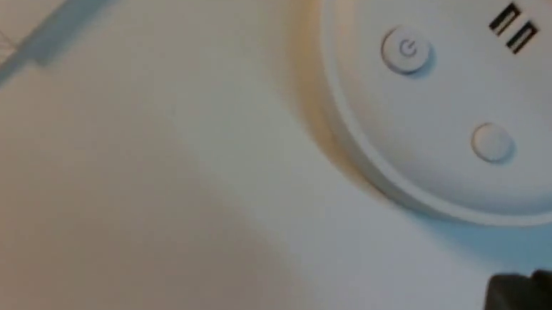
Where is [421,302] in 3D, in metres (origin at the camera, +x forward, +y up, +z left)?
(0.236, -0.054, -0.054)

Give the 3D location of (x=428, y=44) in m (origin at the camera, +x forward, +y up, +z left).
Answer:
(0.212, 0.037, -0.050)

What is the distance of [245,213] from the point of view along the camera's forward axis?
0.763ft

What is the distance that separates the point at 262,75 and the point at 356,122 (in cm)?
4.5

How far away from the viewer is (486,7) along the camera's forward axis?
216 mm

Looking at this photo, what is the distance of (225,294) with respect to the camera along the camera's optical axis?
229 millimetres

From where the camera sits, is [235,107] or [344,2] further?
[235,107]

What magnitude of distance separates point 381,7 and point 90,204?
0.120 m

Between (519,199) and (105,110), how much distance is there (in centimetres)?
14.5

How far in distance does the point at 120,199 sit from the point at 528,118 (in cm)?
14.2

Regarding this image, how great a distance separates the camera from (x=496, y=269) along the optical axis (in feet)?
0.788

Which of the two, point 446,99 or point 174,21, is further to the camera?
point 174,21

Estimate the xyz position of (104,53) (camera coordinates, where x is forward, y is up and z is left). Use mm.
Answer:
(232, 36, 61)

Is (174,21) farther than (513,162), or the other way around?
(174,21)

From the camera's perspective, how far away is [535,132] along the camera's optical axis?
21.4 centimetres

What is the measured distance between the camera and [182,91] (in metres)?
0.233

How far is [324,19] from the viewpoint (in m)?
0.214

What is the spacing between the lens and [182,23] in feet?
0.772

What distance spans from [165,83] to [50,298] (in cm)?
8.4

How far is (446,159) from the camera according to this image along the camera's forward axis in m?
0.211

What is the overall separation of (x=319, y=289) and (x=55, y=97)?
0.378 ft
